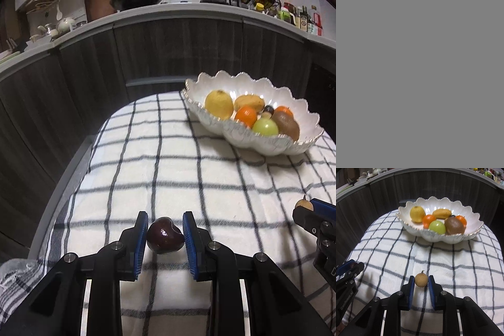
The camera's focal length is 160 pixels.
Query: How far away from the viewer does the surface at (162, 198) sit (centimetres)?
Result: Roughly 19.4cm.
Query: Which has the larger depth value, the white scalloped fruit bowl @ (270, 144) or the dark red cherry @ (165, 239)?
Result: The white scalloped fruit bowl.
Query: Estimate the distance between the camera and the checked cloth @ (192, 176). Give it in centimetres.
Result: Roughly 21.5cm.
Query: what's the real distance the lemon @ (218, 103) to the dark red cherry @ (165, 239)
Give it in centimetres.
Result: Roughly 23.1cm.
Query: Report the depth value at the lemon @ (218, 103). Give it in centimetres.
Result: Roughly 24.5cm.
